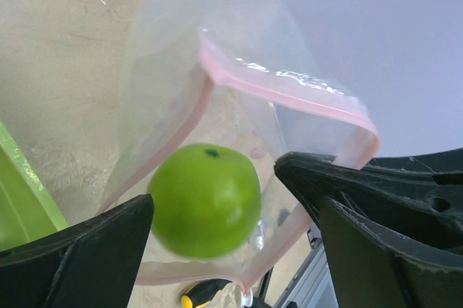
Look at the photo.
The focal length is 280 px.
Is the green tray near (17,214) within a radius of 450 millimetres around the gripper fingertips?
Yes.
